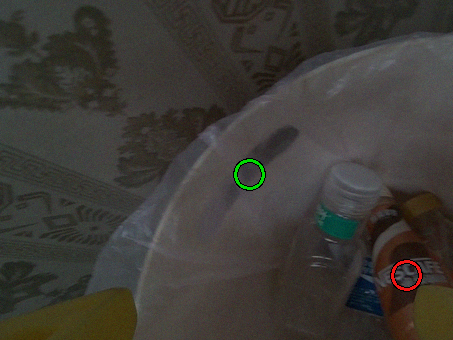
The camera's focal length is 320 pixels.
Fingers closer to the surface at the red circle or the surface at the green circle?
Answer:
Measured against the surface at the green circle and the surface at the red circle, the gripper tips sit closer to the surface at the green circle.
